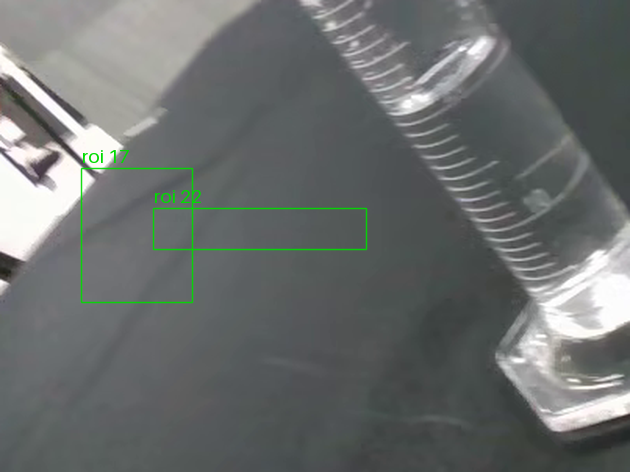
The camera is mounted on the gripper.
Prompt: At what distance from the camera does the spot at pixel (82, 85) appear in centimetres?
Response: 240.3

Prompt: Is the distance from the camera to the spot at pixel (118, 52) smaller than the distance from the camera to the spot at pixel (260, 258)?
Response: no

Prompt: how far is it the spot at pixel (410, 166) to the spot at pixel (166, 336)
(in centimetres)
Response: 12.5

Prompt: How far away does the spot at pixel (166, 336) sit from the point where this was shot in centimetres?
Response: 39.7

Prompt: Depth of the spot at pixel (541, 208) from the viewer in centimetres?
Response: 18.1

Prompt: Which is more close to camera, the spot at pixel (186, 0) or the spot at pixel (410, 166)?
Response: spot at pixel (410, 166)

